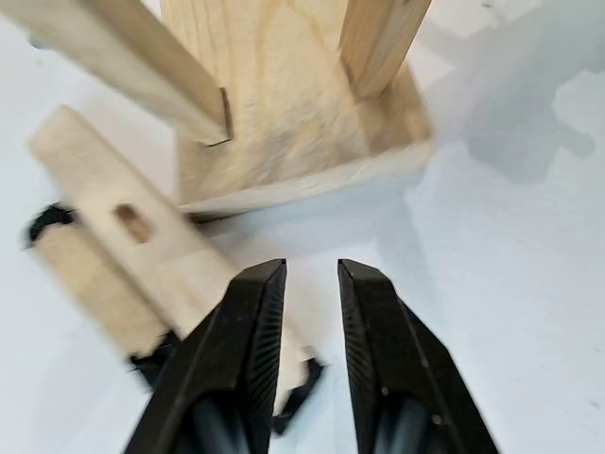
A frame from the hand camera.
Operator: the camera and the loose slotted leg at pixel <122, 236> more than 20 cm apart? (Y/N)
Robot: N
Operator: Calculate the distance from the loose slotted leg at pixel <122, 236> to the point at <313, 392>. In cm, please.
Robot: 12.6
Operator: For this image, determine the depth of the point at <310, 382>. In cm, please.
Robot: 13.5
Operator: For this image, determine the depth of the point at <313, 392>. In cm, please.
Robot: 13.6
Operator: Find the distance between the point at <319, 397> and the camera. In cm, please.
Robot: 13.6
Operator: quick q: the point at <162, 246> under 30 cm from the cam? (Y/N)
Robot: Y
